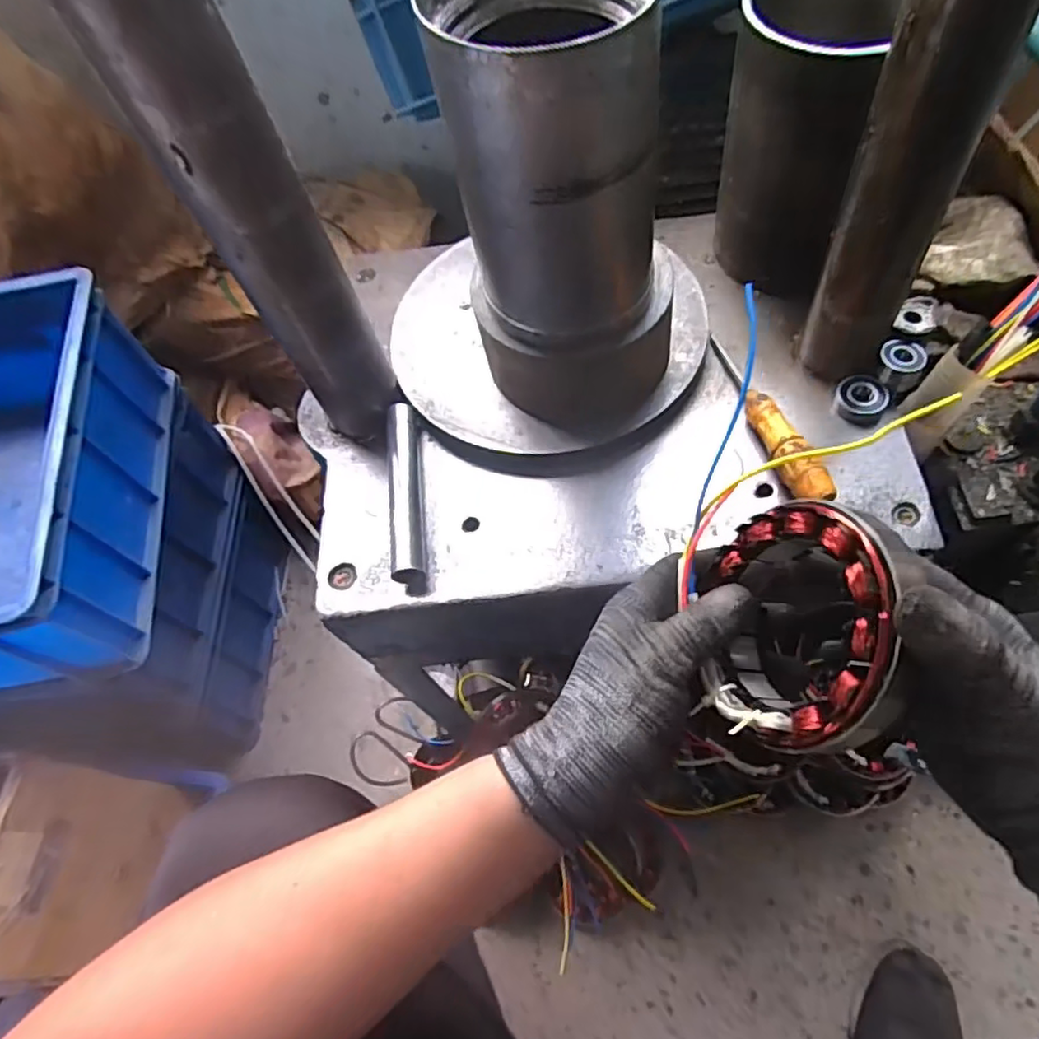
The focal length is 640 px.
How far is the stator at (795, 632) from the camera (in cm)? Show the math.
Edge pixels: (800, 501), (800, 756)
Actual size across the view ≈ 11.8 cm
Apparent size = 756 − 501 = 255 px
Depth = focal length × actual size ÷ apparent size = 640 × 11.8 ÷ 255 = 29.6 cm
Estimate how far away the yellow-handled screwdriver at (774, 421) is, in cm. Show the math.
Edge pixels: (711, 334), (822, 499)
Actual size across the view ≈ 15.5 cm
Apparent size = √((822 − 711)² + (499 − 334)²) = 199 px
Depth = focal length × actual size ÷ apparent size = 640 × 15.5 ÷ 199 = 49.8 cm
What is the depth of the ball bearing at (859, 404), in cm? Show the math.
Edge pixels: (834, 400), (891, 400)
Actual size across the view ≈ 4.5 cm
Apparent size = 891 − 834 = 57 px
Depth = focal length × actual size ÷ apparent size = 640 × 4.5 ÷ 57 = 50.5 cm
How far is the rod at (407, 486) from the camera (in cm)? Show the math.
Edge pixels: (401, 400), (411, 595)
Actual size across the view ≈ 14.9 cm
Apparent size = √((411 − 401)² + (595 − 400)²) = 195 px
Depth = focal length × actual size ÷ apparent size = 640 × 14.9 ÷ 195 = 48.9 cm
